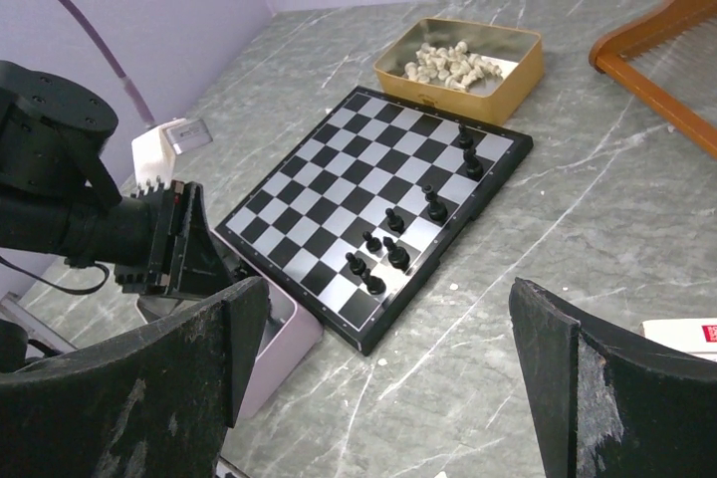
The width of the board near (379, 149) is 277 mm.
The range from the camera to the board near (379, 149) is 522 mm.
